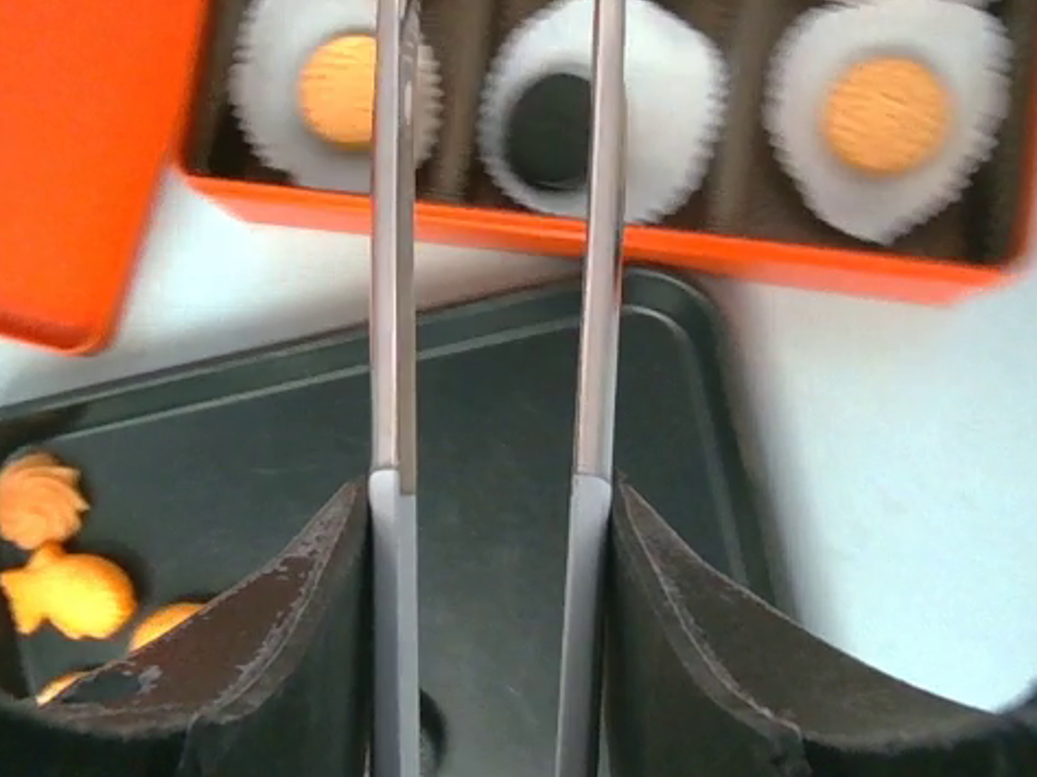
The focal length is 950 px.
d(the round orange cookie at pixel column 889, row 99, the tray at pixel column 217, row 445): 31.2 centimetres
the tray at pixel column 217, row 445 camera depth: 40.8 centimetres
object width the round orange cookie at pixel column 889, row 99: 4.8 centimetres
